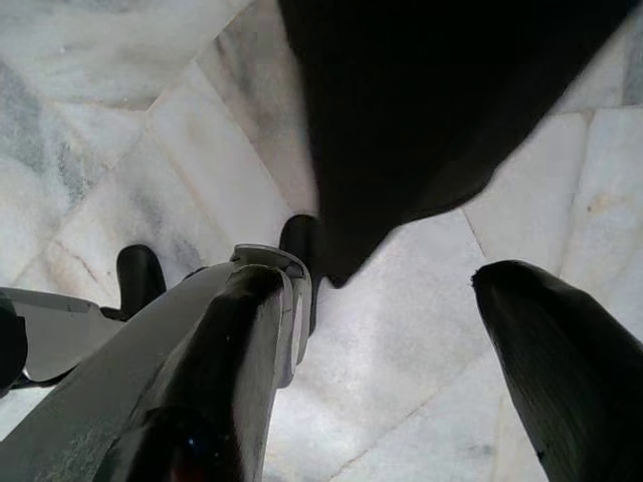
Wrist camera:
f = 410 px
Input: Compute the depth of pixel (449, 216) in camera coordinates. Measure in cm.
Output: From the viewpoint of this photo, pixel (449, 216) is 61.2 centimetres away.
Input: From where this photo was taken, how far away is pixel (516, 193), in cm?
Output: Along the camera's viewing axis, pixel (516, 193) is 60.7 centimetres out.
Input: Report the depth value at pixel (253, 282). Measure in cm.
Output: The range from the camera to pixel (253, 282) is 8.7 centimetres.
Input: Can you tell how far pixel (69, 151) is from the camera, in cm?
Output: Pixel (69, 151) is at a depth of 64.9 centimetres.
